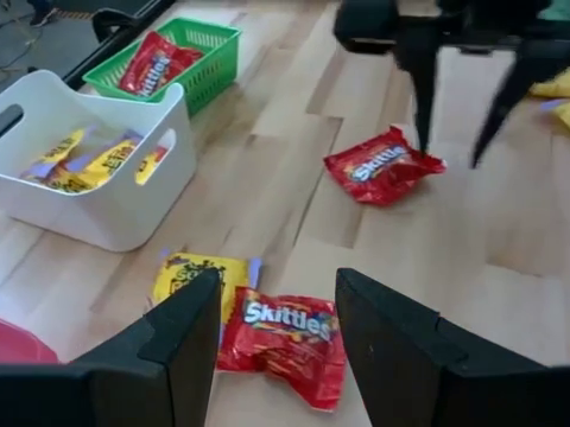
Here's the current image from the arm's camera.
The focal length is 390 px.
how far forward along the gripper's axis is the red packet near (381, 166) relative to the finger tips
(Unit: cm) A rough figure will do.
Roughly 22 centimetres.
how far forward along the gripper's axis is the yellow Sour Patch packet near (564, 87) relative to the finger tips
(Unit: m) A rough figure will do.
The yellow Sour Patch packet near (564, 87): 0.27 metres.
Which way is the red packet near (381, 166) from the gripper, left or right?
For the red packet near (381, 166), it's right.
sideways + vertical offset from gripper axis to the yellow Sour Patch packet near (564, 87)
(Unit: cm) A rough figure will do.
Shift 28 centimetres to the right and 5 centimetres up.
